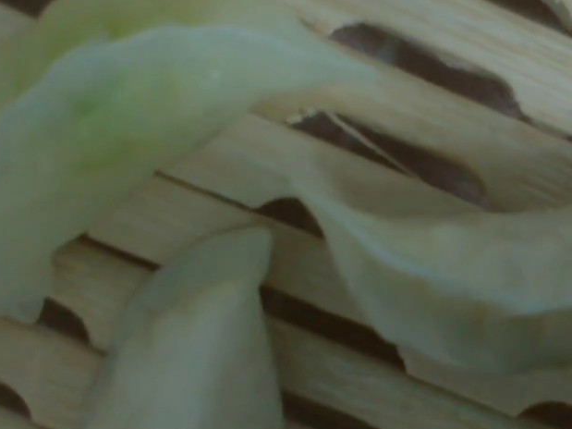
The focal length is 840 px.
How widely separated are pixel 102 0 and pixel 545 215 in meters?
0.066

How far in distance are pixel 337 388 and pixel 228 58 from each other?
51 mm

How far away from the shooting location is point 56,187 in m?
0.120

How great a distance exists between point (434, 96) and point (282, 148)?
2.4 cm

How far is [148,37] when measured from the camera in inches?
4.44

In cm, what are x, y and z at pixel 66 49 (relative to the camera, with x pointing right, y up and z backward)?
(-2.7, 2.1, -11.2)

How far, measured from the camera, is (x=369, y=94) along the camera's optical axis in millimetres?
126

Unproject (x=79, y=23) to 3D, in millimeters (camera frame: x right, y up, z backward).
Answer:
(-26, 24, -114)

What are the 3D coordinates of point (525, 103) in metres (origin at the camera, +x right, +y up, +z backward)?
(0.036, 0.017, -0.125)

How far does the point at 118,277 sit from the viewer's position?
0.424 ft

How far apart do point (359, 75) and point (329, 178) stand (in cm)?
1.6

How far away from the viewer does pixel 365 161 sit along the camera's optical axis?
0.414 ft

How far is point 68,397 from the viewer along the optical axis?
13.0 centimetres

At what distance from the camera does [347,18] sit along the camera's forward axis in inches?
4.99

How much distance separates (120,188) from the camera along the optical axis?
0.408 feet

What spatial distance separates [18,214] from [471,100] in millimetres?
66

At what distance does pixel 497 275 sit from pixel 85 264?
0.061 meters

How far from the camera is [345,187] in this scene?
4.95 inches
